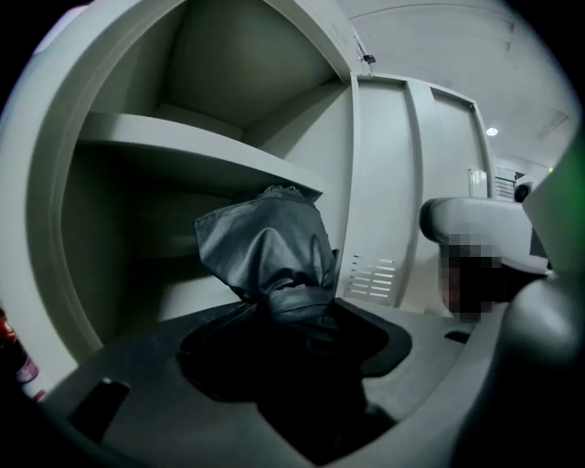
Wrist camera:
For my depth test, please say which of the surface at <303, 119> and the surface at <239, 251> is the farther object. surface at <303, 119>
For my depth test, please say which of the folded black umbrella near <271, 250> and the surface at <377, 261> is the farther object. surface at <377, 261>
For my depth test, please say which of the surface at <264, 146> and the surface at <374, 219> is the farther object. surface at <264, 146>
